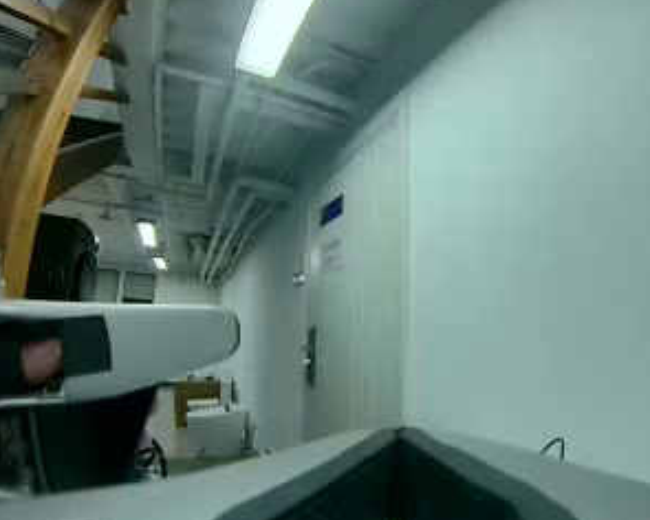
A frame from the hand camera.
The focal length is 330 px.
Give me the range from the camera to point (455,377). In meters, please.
0.81 metres
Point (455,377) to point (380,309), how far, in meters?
0.42 metres
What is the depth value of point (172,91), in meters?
1.95 metres
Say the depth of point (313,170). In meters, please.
2.07 metres
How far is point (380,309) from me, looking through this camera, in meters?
1.19 metres
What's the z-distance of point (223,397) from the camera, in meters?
3.35 metres
